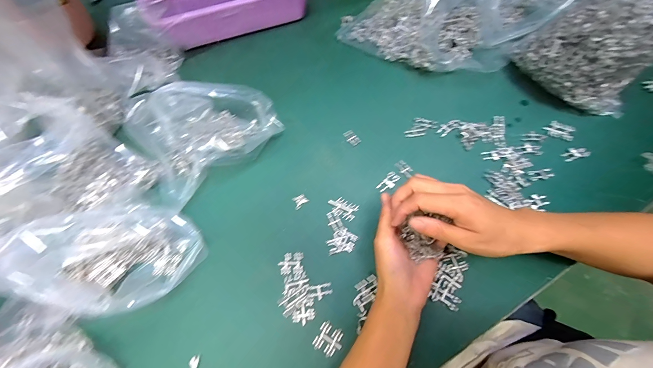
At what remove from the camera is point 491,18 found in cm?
48.2

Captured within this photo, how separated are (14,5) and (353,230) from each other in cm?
48.4

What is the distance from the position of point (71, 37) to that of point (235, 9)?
0.815 feet

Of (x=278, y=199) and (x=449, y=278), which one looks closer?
(x=449, y=278)

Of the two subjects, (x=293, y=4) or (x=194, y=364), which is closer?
(x=194, y=364)

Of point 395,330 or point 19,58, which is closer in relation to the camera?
point 395,330

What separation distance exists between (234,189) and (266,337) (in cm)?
19.8

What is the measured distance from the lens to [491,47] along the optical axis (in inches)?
19.40

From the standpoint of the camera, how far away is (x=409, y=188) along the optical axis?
284 mm

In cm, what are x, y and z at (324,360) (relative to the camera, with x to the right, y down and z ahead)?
(-0.2, 19.7, 31.0)

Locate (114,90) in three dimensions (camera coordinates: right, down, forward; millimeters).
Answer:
(-341, -151, 447)

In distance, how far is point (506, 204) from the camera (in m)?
0.38

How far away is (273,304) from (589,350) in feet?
0.99

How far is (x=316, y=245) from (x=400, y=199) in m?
0.13

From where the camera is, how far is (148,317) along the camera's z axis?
0.33m

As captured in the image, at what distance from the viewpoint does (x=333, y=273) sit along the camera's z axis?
34.8 cm

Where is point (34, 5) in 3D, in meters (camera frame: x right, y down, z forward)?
(-0.350, -0.213, 0.334)

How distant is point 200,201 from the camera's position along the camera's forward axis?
1.266 ft

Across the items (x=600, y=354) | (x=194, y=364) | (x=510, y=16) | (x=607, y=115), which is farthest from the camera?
(x=510, y=16)

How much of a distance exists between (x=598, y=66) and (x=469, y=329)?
1.244ft

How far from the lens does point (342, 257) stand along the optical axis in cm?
35.6

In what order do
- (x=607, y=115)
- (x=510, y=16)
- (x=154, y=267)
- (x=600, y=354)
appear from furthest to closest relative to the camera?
(x=510, y=16)
(x=607, y=115)
(x=154, y=267)
(x=600, y=354)

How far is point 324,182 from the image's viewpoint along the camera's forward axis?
40.5cm
